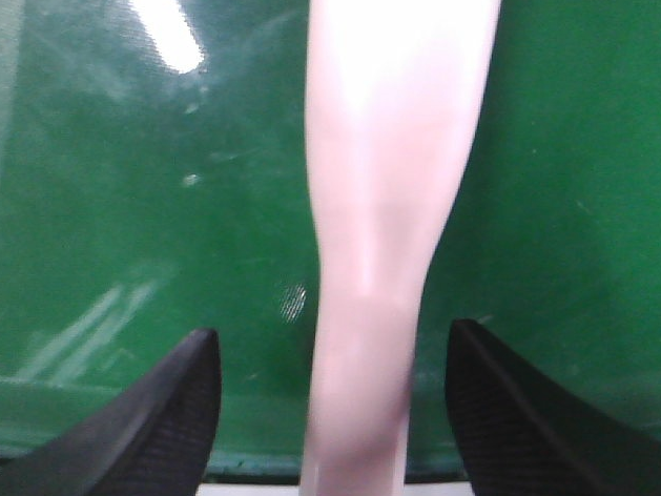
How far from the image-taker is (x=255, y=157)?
16.5 centimetres

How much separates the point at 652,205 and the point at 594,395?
3.00 inches

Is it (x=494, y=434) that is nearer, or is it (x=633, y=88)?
(x=494, y=434)

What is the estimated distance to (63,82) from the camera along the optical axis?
15.8cm

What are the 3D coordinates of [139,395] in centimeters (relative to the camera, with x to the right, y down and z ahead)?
(-3.1, 2.4, 8.7)

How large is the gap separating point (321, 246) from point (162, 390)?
0.159ft

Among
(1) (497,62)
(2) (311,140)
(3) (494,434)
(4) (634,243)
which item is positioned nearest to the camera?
(3) (494,434)

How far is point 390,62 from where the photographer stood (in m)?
0.101

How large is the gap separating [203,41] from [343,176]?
7.5cm

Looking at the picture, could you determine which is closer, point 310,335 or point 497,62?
point 497,62

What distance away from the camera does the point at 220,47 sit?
15.4 cm

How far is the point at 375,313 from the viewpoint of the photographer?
0.381 feet

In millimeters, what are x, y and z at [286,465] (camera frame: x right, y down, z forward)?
(-16, 81, 198)

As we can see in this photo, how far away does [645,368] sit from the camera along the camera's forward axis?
0.198 meters

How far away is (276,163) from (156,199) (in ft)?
0.138

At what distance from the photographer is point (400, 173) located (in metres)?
0.109

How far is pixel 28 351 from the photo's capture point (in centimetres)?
18.9

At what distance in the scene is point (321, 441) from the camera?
4.77 inches

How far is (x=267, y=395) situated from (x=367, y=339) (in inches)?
3.64

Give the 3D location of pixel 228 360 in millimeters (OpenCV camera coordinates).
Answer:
(-37, 41, 191)

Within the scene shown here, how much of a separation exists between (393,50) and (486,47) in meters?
0.023

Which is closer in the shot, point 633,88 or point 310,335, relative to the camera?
point 633,88

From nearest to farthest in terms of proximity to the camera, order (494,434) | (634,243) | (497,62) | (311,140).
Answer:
1. (494,434)
2. (311,140)
3. (497,62)
4. (634,243)
